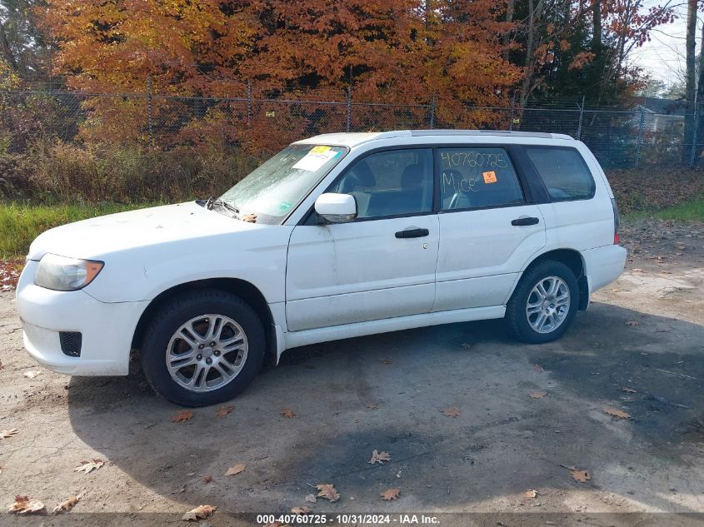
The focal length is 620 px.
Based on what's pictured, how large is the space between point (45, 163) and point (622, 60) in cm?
1885

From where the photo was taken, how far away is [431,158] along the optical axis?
16.9ft

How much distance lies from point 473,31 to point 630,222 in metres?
6.92

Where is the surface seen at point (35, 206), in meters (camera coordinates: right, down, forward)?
(-5.54, -0.99, 10.84)

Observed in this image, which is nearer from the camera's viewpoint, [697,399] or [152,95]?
[697,399]

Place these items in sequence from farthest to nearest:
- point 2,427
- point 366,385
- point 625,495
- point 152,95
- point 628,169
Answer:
point 628,169 → point 152,95 → point 366,385 → point 2,427 → point 625,495

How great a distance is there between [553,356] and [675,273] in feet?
13.8

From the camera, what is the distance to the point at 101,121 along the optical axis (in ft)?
43.2

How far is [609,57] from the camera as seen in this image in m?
21.3

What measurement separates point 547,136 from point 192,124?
31.7 ft

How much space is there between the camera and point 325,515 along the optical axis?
318 cm

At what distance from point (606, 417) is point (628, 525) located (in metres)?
1.23

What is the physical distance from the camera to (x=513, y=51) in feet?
66.5

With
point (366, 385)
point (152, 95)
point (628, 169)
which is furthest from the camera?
point (628, 169)

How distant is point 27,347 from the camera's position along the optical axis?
169 inches

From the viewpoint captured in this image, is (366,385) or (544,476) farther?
(366,385)

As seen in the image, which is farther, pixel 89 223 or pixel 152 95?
pixel 152 95

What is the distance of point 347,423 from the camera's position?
4156 mm

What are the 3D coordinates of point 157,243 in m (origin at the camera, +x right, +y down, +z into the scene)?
(-1.30, -0.13, 4.12)

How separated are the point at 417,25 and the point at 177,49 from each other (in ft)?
19.8

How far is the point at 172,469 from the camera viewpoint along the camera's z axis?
3.60m

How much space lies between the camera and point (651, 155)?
21094mm

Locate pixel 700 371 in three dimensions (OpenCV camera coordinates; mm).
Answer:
(2892, 899, 5141)
